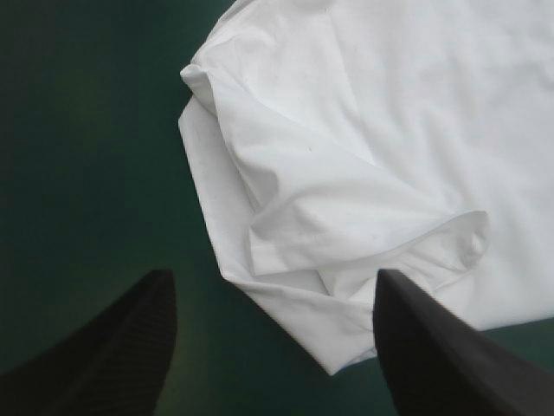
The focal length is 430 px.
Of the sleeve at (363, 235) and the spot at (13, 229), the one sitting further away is the spot at (13, 229).
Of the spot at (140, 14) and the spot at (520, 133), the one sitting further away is the spot at (140, 14).
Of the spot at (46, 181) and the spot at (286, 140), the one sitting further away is the spot at (46, 181).
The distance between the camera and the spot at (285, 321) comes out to 11.0 inches.
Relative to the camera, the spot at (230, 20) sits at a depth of 12.6 inches.
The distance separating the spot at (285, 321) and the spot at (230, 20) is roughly 8.6 inches.
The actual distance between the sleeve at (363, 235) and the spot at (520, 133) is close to 5.2 inches.
